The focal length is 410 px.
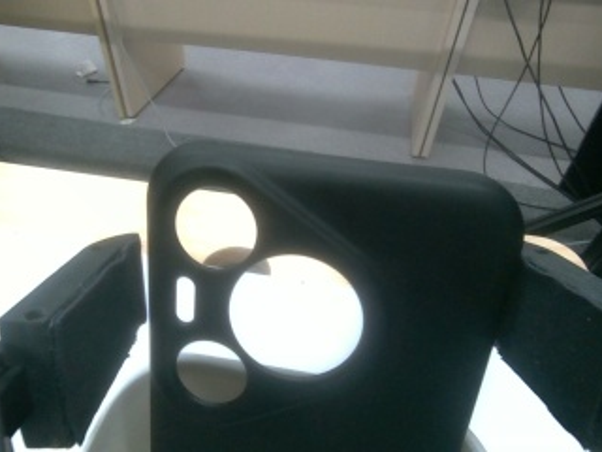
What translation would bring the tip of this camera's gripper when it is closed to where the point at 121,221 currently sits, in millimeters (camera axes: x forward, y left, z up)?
(196, 141, 10)

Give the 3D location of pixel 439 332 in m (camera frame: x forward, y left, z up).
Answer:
(0.076, -0.025, -0.019)

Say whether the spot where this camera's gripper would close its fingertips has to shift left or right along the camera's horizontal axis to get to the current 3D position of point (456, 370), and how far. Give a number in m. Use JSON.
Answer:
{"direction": "right", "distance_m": 0.028}

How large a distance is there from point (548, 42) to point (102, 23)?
1.428 metres

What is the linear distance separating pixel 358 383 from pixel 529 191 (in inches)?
62.71

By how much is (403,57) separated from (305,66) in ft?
2.858

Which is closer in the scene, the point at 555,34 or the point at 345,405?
the point at 345,405

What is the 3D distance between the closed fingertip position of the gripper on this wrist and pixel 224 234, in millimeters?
198

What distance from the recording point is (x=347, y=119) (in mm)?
1764

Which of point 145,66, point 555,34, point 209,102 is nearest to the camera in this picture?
point 555,34

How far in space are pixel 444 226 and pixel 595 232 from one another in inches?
55.96

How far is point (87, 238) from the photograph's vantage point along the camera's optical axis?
0.959ft

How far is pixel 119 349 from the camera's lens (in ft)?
0.269

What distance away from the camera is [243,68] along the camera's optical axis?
6.852 ft

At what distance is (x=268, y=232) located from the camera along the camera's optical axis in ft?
0.225

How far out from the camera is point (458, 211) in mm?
69

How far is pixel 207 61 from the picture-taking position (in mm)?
2126

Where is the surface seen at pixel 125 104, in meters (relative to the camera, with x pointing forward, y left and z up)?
(1.602, 0.711, 0.490)

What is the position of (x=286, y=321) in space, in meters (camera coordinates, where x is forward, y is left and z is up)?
(0.232, 0.008, -0.054)

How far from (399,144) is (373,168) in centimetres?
165.1

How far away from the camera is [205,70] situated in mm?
2037

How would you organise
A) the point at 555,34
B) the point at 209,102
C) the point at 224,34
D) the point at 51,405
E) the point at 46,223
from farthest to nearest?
the point at 209,102 → the point at 224,34 → the point at 555,34 → the point at 46,223 → the point at 51,405

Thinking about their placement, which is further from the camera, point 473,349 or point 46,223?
point 46,223

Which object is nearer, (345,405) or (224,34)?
(345,405)

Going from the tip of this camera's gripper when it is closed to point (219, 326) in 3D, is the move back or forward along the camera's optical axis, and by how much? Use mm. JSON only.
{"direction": "back", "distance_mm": 37}

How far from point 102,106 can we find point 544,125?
1756mm

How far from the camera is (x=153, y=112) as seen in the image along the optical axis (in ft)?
5.601
